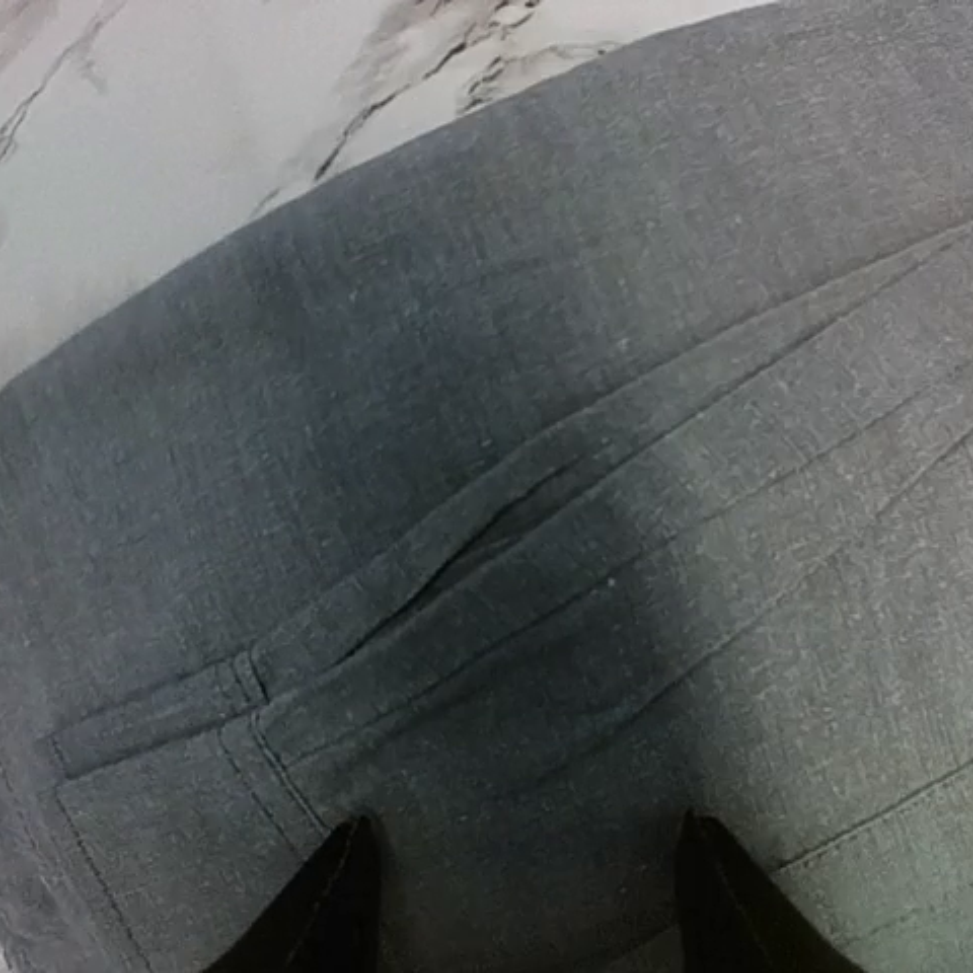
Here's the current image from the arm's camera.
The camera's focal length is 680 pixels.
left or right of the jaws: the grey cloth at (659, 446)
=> Right!
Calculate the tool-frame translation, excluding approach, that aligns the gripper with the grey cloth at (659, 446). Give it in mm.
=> It's 18 millimetres right and 56 millimetres up.
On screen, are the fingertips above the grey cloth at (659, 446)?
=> No.
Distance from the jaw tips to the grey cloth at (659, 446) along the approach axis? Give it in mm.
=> I'd say 23 millimetres.
